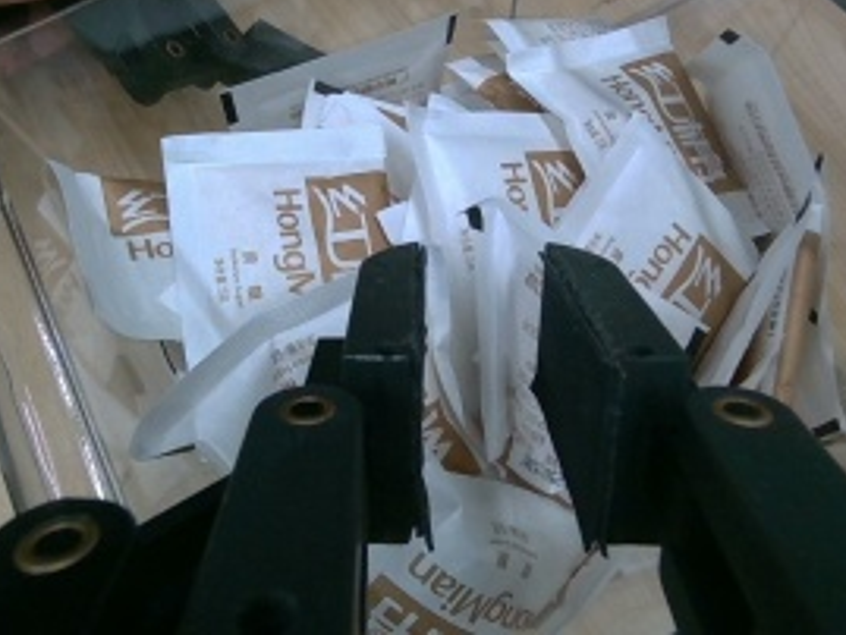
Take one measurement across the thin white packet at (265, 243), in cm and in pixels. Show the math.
Physical size ≈ 4.4 cm
Endpoints: (176, 252), (383, 232)
Apparent size = √((383 − 176)² + (252 − 232)²) = 208 px
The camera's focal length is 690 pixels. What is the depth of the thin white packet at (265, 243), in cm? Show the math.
Distance from the camera = focal length × physical size / apparent size = 690 × 4.4 / 208 = 14.6 cm
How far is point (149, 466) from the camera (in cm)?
10.9
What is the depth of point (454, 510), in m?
0.122
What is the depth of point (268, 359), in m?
0.122
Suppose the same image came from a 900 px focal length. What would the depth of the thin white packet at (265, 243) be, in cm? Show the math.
Distance from the camera = focal length × physical size / apparent size = 900 × 4.4 / 208 = 19.0 cm
